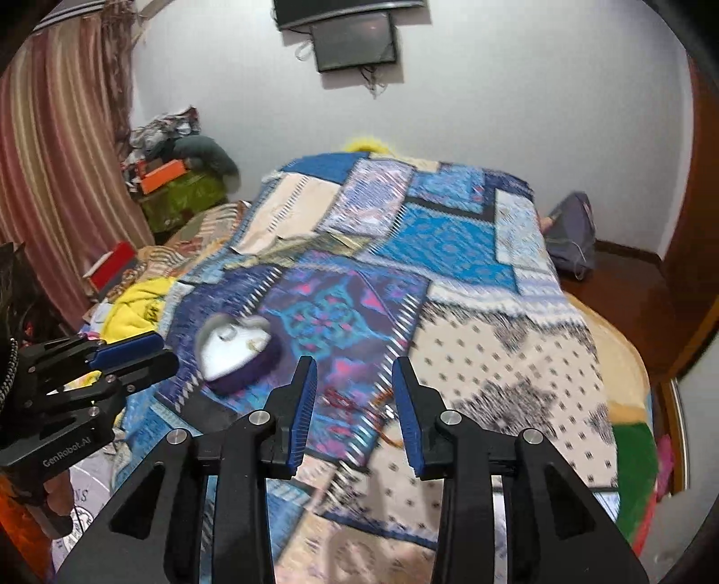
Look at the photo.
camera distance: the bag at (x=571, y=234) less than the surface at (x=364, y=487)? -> No
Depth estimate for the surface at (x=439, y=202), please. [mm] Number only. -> 619
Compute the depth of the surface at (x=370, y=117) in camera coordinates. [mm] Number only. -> 1211
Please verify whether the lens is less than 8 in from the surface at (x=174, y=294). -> No
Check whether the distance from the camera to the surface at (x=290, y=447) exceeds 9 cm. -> No
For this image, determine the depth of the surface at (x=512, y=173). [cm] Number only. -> 117.7
